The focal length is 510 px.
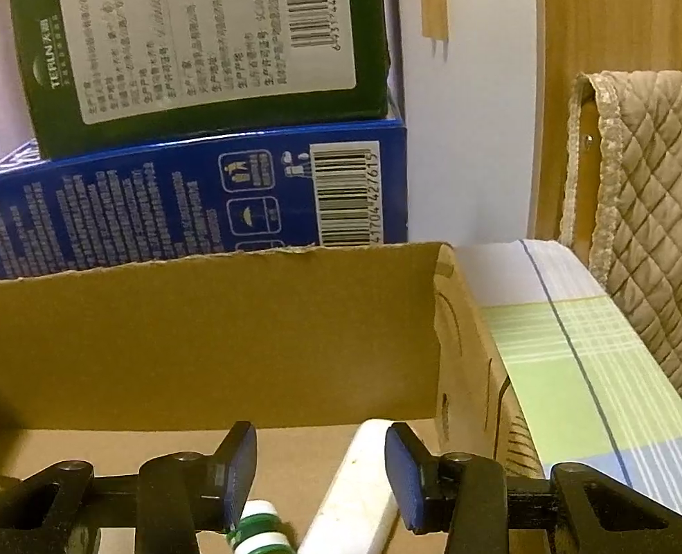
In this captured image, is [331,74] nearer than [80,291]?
Yes

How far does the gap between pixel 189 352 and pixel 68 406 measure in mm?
112

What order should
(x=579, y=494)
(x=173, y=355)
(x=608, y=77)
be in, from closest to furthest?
(x=579, y=494) < (x=173, y=355) < (x=608, y=77)

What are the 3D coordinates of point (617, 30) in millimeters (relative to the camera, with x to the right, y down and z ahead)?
(275, -248, 421)

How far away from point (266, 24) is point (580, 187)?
36.6cm

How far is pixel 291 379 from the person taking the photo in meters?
0.306

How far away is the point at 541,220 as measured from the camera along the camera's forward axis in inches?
20.61

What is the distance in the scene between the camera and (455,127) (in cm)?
78.0

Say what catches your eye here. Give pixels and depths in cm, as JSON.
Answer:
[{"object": "white bar", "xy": [350, 516], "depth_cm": 25.2}, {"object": "carton", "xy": [183, 357], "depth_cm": 29.6}]

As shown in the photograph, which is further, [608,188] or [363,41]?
[608,188]

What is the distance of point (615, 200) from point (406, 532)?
0.359 m

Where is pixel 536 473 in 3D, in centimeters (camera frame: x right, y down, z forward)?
(5.3, 5.2, 12.6)

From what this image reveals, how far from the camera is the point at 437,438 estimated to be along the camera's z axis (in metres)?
0.314

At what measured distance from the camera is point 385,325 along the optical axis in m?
0.287

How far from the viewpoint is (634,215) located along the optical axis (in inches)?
17.89

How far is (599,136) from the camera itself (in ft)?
1.424

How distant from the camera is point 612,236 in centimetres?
45.6

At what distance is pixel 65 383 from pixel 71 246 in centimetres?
9.2
